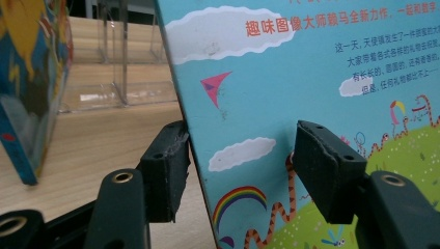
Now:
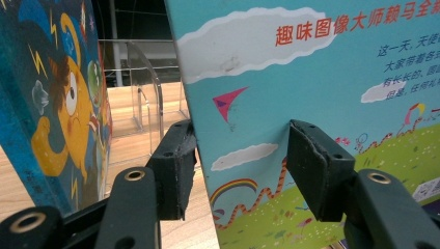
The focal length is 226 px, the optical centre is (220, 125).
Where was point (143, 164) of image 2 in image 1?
[104, 92]
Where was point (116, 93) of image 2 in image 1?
[80, 24]
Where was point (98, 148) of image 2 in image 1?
[51, 59]
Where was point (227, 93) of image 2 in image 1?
moved
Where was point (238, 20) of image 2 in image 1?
moved
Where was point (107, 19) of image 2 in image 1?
out of view
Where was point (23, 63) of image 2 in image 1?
out of view
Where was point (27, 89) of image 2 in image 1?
out of view
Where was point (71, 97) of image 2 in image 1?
out of view
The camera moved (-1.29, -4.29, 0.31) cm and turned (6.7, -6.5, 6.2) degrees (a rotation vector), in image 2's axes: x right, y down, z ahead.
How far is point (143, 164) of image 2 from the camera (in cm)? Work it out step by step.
Match in image 1: (104, 92)
Lens distortion: small
Without the rotation = (104, 92) rotated by (-6.7, 6.5, -6.2) degrees = (134, 130)
Parallax in y = 130 - 164 = -34 px
Pixels from centre = 130 - 125 = 5 px
Depth = (focal length × move down - pixels from centre × move ahead) / parallax = (226 × (-4.29) - 5 × 0.31) / (-34) = (-969.54 - 1.55) / (-34) = -971.09 / (-34) = 28.6 cm
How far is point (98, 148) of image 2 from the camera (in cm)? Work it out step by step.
Match in image 1: (51, 59)
Lens distortion: small
Without the rotation = (51, 59) rotated by (-6.7, 6.5, -6.2) degrees = (87, 106)
Parallax in y = 106 - 148 = -42 px
Pixels from centre = 106 - 125 = -19 px
Depth = (focal length × move down - pixels from centre × move ahead) / parallax = (226 × (-4.29) - (-19) × 0.31) / (-42) = (-969.54 - (-5.89)) / (-42) = -963.65 / (-42) = 22.9 cm
